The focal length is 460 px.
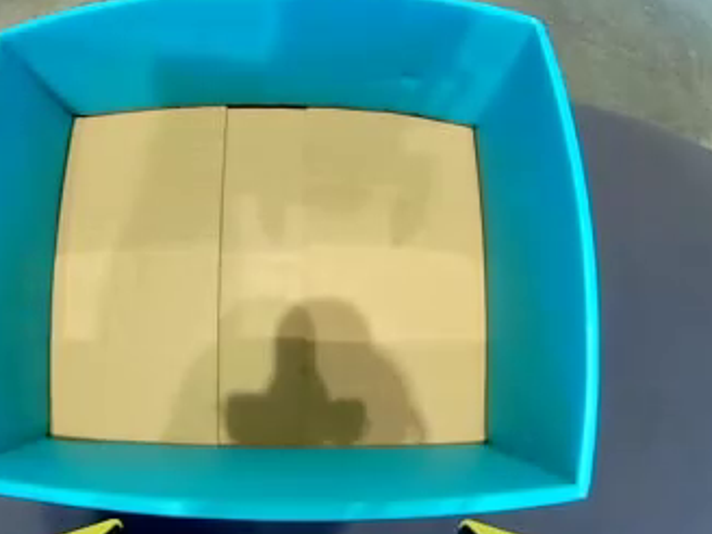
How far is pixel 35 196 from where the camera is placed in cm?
29.2

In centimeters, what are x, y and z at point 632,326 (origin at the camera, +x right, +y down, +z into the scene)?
(27.1, 4.4, 38.7)

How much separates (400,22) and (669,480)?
1.595 feet

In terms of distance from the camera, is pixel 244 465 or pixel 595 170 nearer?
pixel 244 465

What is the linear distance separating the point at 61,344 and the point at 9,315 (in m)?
0.064

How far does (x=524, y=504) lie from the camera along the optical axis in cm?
20.4

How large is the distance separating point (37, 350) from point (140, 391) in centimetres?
9.1

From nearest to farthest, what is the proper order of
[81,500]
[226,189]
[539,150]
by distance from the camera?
[81,500] < [539,150] < [226,189]

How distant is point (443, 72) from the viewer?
0.323 meters

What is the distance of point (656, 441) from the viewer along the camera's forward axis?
37.0 centimetres

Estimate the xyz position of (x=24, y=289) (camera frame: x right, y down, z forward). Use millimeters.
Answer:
(-241, 6, 275)

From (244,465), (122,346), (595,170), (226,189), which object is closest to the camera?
(244,465)

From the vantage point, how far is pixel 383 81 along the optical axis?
339 millimetres

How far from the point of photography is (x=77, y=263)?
12.72 inches

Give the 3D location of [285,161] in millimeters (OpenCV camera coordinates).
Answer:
(-54, -86, 362)

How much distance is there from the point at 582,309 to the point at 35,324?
37.2 cm

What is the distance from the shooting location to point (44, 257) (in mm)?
305

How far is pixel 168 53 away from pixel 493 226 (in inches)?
10.87

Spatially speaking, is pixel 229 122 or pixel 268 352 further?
pixel 229 122

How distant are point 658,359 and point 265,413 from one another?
38.3cm

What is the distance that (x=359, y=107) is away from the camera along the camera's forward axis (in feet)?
1.230

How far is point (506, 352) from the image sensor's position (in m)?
0.324

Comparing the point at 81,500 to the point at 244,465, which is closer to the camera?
the point at 81,500
